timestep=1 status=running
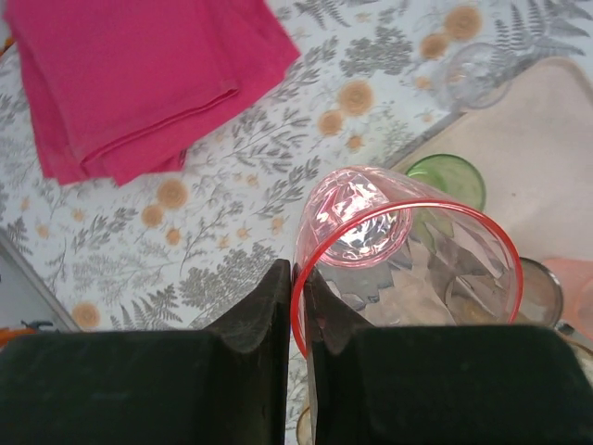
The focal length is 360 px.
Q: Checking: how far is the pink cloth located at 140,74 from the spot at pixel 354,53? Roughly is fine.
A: 252 mm
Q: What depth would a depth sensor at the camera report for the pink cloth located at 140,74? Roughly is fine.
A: 414 mm
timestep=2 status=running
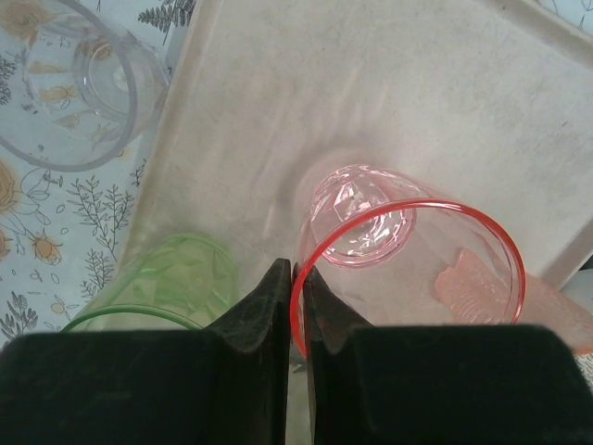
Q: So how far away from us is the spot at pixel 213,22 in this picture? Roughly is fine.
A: 182 mm
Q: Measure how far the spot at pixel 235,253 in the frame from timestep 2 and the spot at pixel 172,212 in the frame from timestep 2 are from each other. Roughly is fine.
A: 47 mm
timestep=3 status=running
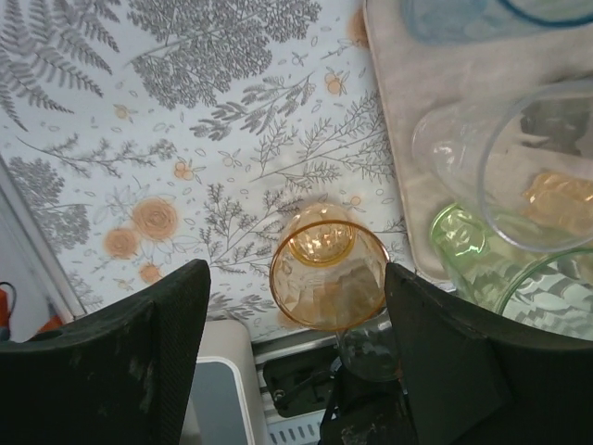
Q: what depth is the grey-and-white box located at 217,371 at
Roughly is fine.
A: 302 mm
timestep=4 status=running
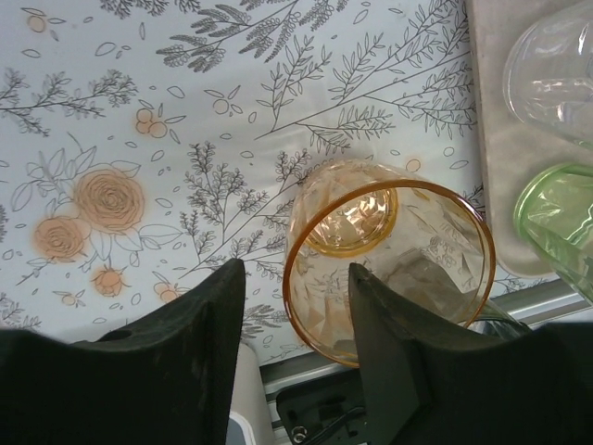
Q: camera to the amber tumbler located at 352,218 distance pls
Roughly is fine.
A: 216 mm
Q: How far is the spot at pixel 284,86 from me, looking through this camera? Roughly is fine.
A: 195 mm
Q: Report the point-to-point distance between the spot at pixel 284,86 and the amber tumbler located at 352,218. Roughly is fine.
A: 84 mm
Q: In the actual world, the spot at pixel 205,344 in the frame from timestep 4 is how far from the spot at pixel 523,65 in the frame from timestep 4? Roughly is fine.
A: 208 mm
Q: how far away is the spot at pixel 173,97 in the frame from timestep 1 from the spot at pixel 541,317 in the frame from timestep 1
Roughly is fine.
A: 431 mm
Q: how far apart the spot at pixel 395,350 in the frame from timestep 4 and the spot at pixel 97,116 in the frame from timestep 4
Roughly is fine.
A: 191 mm
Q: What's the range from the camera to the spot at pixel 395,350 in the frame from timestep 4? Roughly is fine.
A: 78 mm
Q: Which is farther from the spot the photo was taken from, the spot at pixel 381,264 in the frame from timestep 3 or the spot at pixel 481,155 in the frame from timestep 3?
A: the spot at pixel 381,264 in the frame from timestep 3
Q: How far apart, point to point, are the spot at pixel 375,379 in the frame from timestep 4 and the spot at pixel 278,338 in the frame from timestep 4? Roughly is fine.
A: 169 mm
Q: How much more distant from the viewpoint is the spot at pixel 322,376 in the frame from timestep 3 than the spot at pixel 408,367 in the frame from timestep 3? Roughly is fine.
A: 257 mm
